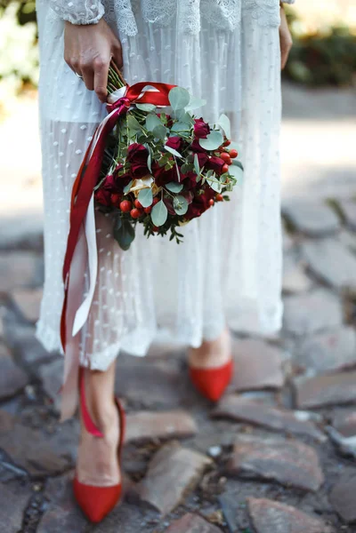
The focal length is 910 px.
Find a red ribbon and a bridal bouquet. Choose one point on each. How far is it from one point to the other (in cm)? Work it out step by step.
Red ribbon: at (95, 167), depth ≈ 153.8 cm
Bridal bouquet: at (158, 159), depth ≈ 144.9 cm
Offset in the image plane ≈ 10.9 cm
Depth offset = 153.8 - 144.9 = 8.9 cm
Straight-line distance = sqrt(offset in the image plane^2 + depth offset^2) = sqrt(10.9^2 + 8.9^2) = 14.1 cm
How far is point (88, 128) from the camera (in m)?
1.58
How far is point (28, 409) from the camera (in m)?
2.03
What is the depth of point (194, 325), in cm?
189.8
